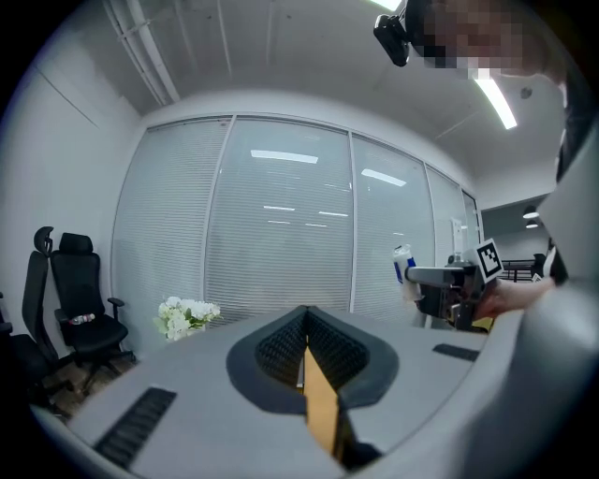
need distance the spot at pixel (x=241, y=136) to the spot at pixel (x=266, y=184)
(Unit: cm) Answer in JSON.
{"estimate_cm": 53.8}

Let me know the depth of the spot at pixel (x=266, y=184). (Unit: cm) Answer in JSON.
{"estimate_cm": 100.2}

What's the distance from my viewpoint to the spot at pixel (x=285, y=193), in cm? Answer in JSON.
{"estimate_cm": 102.0}

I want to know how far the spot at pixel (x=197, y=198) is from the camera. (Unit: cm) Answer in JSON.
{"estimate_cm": 90.5}

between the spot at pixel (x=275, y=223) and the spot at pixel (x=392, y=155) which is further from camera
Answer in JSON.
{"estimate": "spot at pixel (x=392, y=155)"}

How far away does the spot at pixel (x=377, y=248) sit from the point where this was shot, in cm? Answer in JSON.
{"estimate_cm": 110.6}

